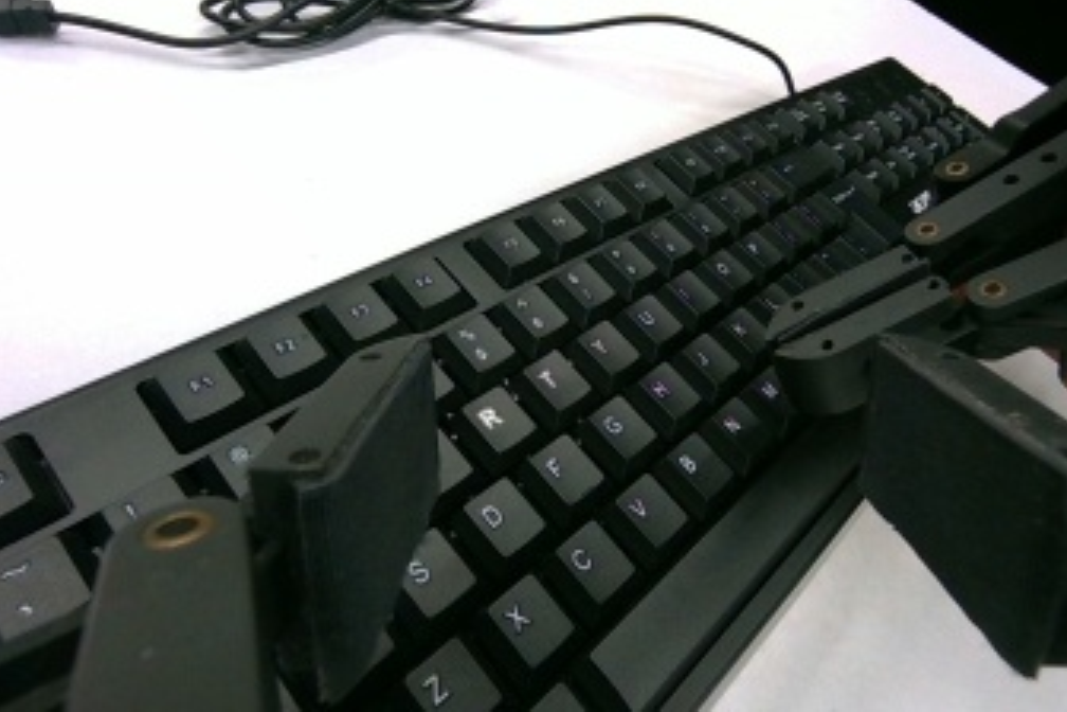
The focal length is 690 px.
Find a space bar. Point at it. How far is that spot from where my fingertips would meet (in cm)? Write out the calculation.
Where the fingertips would meet: at (655, 377), depth: about 11.4 cm
Space bar: at (639, 659), depth: about 13.8 cm
Forward = object depth - fingertip depth = 13.8 - 11.4 = 2.4 cm
Right of the fingertips: about -0.1 cm
Down from the fingertips: about 5.9 cm
Distance = sqrt(forward^2 + right^2 + down^2) = sqrt(2.4^2 + (-0.1)^2 + 5.9^2) = 6.4 cm
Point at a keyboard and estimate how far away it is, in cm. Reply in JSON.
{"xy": [646, 503], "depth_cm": 15.9}
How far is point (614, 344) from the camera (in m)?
0.184
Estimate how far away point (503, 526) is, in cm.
14.5
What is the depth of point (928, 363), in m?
0.084
